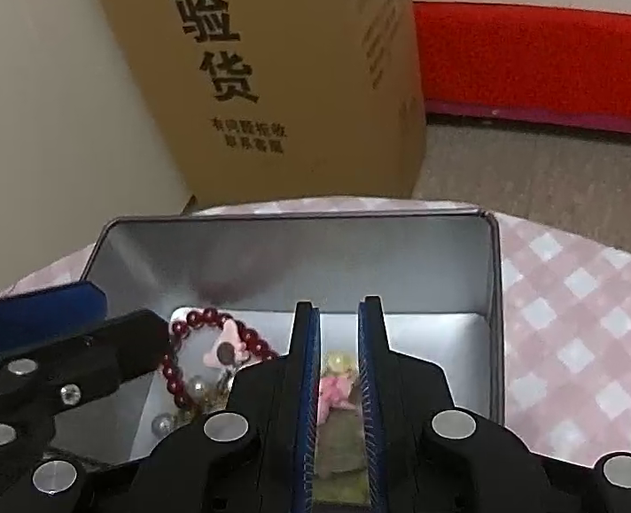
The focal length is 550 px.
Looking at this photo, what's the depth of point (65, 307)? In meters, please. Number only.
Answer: 0.162
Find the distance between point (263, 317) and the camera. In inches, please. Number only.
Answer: 9.5
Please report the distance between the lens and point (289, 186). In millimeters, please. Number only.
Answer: 1047
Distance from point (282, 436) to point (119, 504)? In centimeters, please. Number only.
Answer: 2.8
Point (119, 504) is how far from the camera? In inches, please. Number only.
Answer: 2.8
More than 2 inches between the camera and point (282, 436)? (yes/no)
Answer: Yes.
